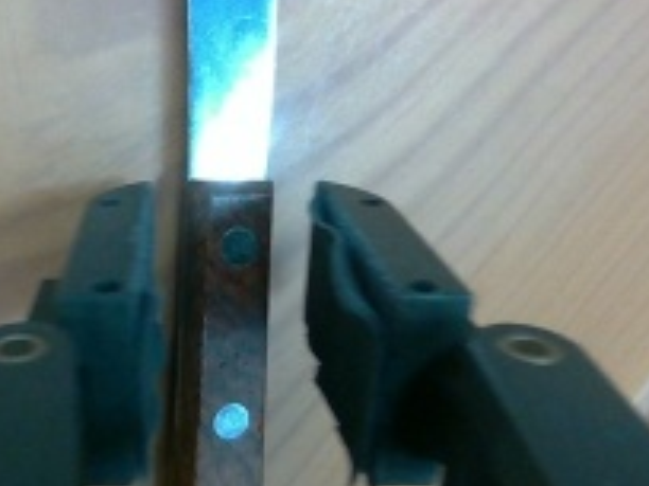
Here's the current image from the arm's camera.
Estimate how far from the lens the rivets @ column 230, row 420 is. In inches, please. About 4 in.
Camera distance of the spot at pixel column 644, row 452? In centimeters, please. Somewhere near 7 cm.
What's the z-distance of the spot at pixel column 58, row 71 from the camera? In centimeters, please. Around 10 cm.
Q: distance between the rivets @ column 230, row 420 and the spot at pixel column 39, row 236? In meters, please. I'd say 0.04 m.
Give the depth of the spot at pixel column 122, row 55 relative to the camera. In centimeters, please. 10 cm or so.
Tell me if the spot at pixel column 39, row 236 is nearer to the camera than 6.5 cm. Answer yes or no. No
